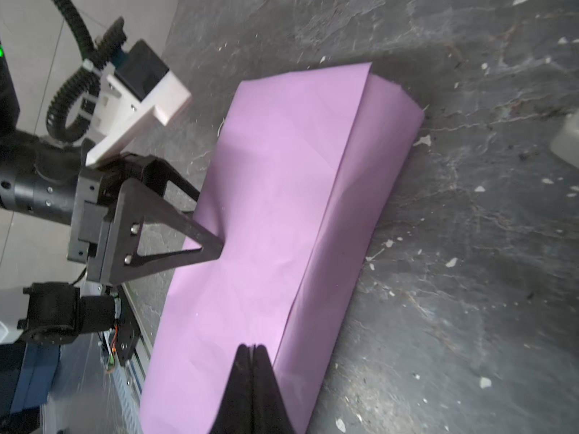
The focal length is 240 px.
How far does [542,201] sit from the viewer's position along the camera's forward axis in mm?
154

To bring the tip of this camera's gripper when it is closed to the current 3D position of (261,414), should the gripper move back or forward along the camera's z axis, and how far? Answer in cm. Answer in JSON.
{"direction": "back", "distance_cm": 3.2}

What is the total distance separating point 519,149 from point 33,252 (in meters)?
0.889

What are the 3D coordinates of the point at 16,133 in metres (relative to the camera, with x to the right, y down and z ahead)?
(-0.194, -0.056, 0.147)

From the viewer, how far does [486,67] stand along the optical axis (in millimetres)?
178

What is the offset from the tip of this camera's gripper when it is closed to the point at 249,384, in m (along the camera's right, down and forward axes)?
(0.003, -0.004, -0.022)

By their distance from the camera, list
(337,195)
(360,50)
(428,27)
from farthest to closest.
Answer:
(360,50), (428,27), (337,195)

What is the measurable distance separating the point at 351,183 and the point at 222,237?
4.07 inches

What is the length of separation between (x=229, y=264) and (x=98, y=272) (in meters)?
0.085

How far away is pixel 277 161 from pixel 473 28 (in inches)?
6.25

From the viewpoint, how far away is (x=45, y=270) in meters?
0.572

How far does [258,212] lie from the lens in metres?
0.166

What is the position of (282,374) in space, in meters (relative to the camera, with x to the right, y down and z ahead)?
(-0.005, 0.086, 0.142)

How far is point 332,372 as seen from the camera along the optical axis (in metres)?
0.197

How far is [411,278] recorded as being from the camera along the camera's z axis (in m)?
0.180

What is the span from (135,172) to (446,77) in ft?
0.790

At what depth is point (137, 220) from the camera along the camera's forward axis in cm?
14.3

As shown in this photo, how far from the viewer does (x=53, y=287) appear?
34.0 cm

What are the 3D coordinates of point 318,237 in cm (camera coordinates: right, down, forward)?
(1.5, 1.1, 13.8)

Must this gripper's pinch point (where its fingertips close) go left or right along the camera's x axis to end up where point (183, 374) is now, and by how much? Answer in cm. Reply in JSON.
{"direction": "left", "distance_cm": 6.4}

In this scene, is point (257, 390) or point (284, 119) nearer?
point (257, 390)

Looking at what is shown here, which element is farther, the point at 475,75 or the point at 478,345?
the point at 475,75

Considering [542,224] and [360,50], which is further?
[360,50]

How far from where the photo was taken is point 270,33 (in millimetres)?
311

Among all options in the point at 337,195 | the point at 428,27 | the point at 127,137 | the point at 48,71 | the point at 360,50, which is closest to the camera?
the point at 337,195

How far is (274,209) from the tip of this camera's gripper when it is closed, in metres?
0.085

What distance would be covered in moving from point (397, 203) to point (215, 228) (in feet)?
0.459
